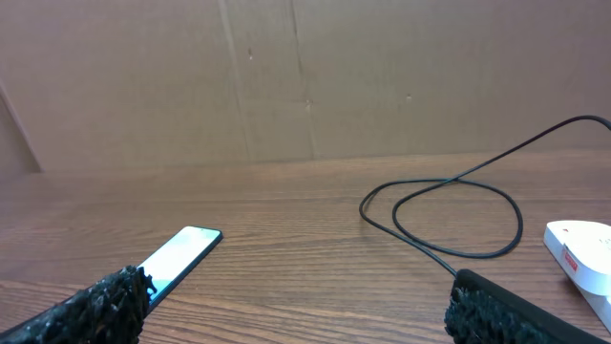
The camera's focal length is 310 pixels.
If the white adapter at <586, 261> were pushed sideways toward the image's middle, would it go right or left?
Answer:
Left.
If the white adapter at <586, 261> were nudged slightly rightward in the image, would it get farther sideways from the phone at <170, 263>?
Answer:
Yes.
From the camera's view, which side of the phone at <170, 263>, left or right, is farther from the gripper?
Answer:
Left.
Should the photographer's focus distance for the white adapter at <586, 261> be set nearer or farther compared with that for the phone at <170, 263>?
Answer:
Nearer.
